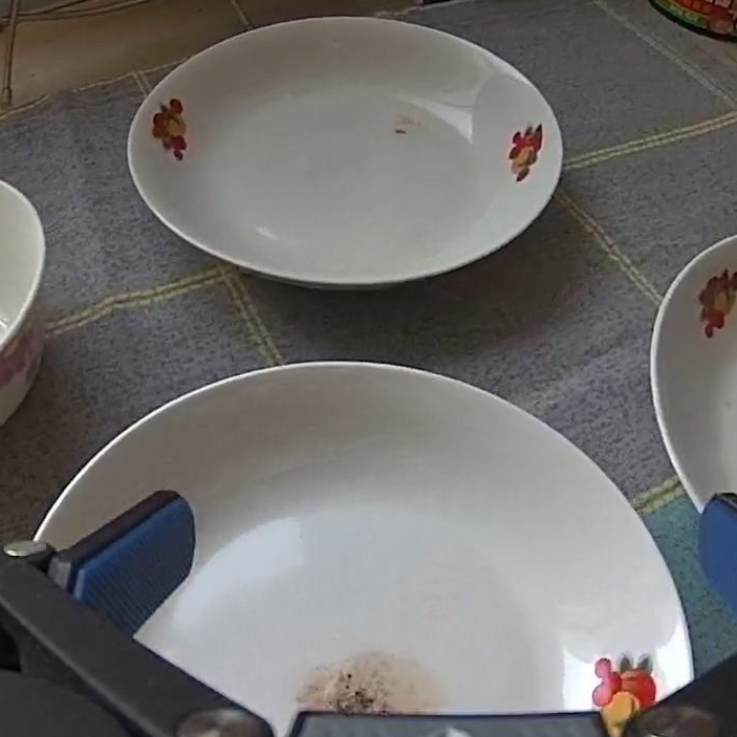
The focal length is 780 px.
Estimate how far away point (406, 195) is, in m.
0.337
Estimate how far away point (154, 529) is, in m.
0.118
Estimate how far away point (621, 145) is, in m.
0.384
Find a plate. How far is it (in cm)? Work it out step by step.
Pixel: (326, 151)
Edge pixels: (128, 152), (561, 152)
Apparent span = 561 - 128 = 433 px
Real span ≈ 18.0 cm
Depth = focal length * real span / apparent span = 780 * 18.0 / 433 = 32.4 cm
